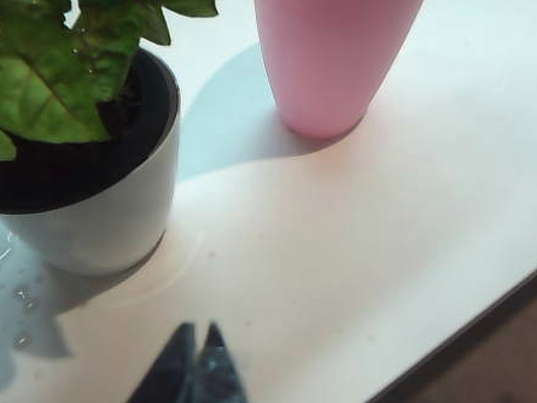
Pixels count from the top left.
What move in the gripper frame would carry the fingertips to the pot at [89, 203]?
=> Left 7.6 cm, then down 9.1 cm, then forward 16.0 cm
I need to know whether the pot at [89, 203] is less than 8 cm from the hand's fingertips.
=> No
